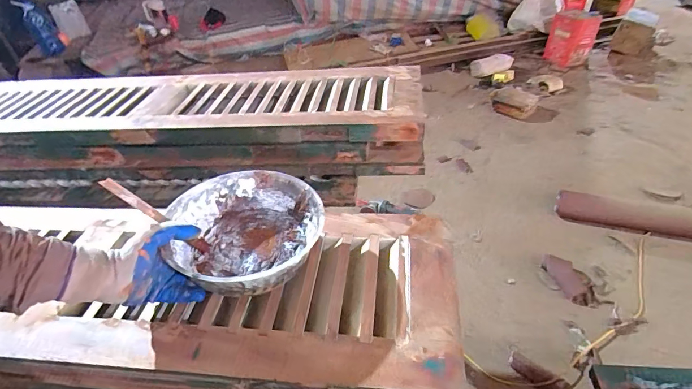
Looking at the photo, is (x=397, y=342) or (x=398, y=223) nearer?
(x=397, y=342)

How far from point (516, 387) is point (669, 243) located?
3.156 feet

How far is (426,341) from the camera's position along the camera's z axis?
17.43 inches

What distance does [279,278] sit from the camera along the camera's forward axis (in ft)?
1.591

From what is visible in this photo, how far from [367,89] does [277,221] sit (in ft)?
1.541

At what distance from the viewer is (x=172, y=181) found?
0.902m

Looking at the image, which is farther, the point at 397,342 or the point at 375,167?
the point at 375,167

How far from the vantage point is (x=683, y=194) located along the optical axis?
1.740m

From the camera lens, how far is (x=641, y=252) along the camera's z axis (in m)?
1.555

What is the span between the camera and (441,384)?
15.85 inches

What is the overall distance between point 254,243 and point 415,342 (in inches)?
10.28

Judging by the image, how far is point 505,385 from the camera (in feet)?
3.883

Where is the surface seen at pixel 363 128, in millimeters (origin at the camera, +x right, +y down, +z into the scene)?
(35, -128, 759)

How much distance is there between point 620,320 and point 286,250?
1310mm

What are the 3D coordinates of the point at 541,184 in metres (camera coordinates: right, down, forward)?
(0.946, -0.048, 1.882)

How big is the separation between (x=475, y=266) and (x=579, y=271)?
14.82 inches

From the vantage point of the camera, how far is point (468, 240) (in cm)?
163.4

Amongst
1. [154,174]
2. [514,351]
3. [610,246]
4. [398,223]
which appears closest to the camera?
[398,223]

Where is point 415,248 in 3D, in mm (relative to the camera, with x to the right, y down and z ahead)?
(99, 77, 558)

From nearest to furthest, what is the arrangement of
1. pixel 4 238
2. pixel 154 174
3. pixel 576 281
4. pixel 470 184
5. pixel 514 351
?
pixel 4 238
pixel 154 174
pixel 514 351
pixel 576 281
pixel 470 184

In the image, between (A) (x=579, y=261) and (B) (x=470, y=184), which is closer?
(A) (x=579, y=261)

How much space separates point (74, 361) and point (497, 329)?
4.042 feet

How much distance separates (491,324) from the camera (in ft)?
4.407
